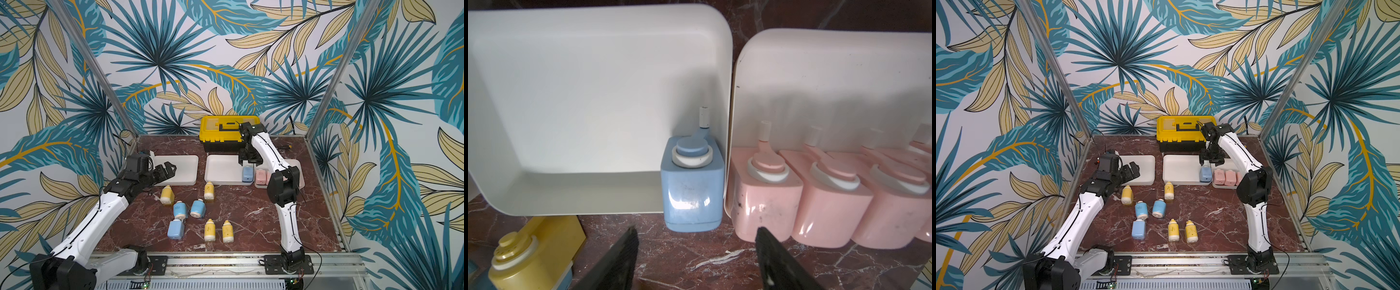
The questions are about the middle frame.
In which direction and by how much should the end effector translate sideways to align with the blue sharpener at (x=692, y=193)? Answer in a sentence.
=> The lateral move that lines the hand up with the blue sharpener at (x=692, y=193) is 0.4 centimetres to the left.
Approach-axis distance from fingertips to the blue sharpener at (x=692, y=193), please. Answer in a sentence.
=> The blue sharpener at (x=692, y=193) lies ahead of the gripper tips, along the gripper axis, by 3.9 centimetres.
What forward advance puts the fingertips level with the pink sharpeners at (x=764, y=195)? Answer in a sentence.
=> Along where the gripper points, the separation between its tips and the pink sharpeners at (x=764, y=195) is 4.1 centimetres.
